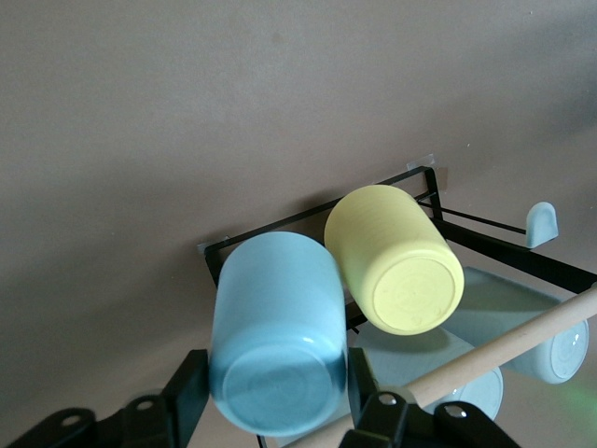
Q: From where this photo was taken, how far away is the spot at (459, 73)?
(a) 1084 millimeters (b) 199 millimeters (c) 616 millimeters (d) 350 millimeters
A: (d) 350 millimeters
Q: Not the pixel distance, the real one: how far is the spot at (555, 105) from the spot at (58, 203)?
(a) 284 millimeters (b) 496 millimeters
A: (b) 496 millimeters
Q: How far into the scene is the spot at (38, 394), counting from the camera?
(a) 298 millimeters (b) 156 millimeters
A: (a) 298 millimeters
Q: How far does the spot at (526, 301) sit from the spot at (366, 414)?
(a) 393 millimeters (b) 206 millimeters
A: (b) 206 millimeters
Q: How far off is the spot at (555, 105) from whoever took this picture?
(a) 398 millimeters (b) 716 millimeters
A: (a) 398 millimeters
